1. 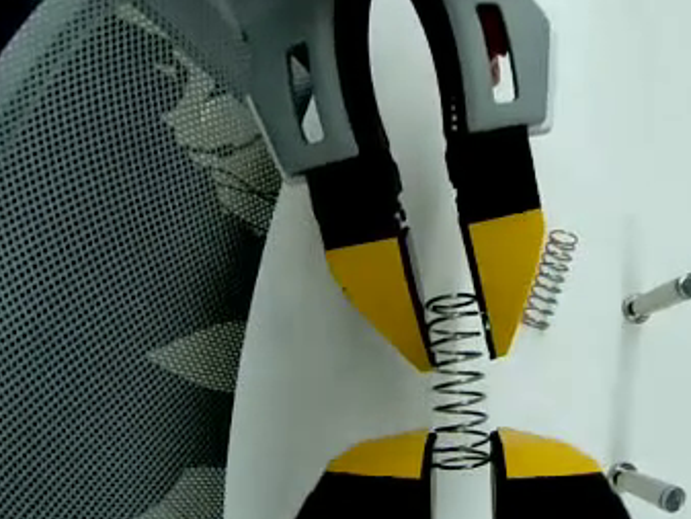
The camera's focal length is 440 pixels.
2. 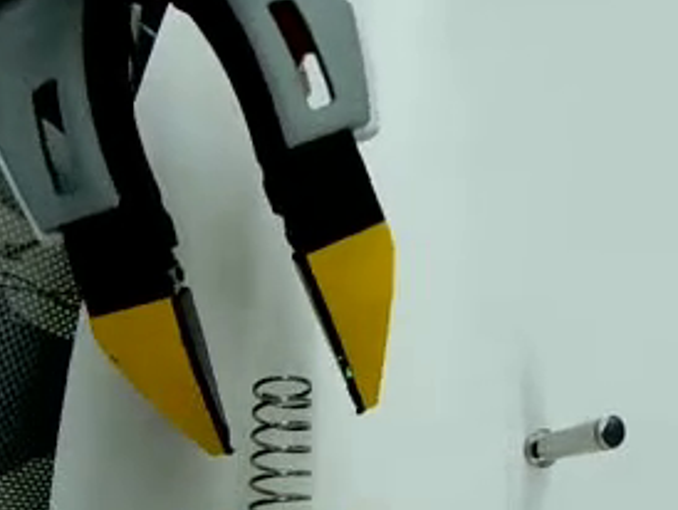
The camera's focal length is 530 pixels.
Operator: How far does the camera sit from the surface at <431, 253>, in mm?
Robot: Around 239 mm.
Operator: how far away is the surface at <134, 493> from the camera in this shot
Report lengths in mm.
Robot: Around 183 mm.
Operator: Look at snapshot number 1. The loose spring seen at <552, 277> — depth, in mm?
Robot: Around 204 mm.
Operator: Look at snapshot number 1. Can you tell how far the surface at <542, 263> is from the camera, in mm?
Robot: Around 207 mm.
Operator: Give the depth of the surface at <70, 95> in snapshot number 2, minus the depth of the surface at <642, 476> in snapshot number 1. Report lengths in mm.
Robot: -43 mm.
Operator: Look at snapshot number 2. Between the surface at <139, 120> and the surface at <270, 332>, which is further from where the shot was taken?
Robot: The surface at <139, 120>.
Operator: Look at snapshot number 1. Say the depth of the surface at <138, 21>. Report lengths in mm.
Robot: Around 187 mm.
